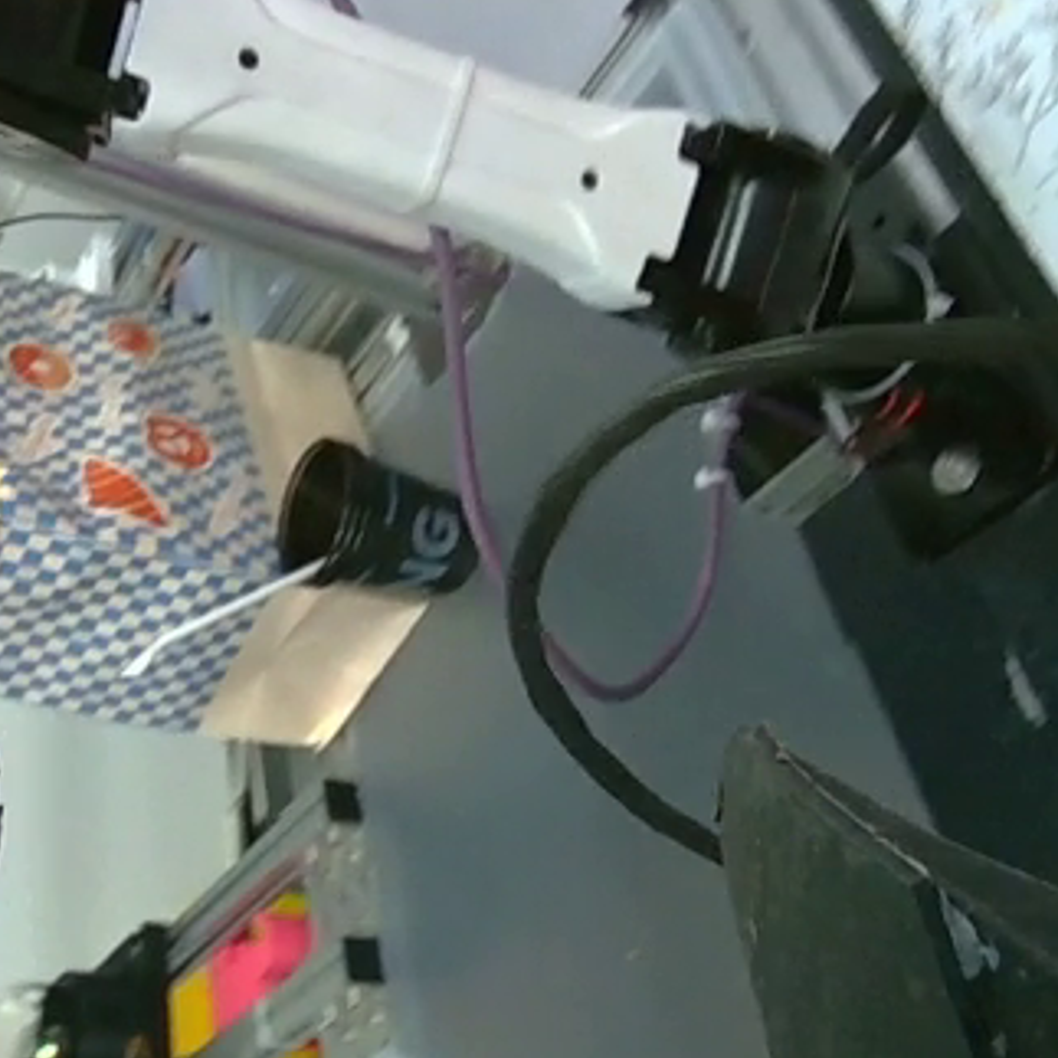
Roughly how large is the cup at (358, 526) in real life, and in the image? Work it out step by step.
Actual size ≈ 12.2 cm
Edge pixels: (287, 492), (467, 579)
Apparent size = √((467 - 287)² + (579 - 492)²) = 200 px
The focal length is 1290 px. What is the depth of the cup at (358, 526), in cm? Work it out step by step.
Distance from the camera = focal length · actual size / apparent size = 1290 · 12.2 / 200 = 78.7 cm
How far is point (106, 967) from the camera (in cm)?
102.9
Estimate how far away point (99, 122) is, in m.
0.41
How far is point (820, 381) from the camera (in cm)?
54.0
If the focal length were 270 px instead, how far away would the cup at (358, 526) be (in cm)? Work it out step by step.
Distance from the camera = focal length · actual size / apparent size = 270 · 12.2 / 200 = 16.5 cm
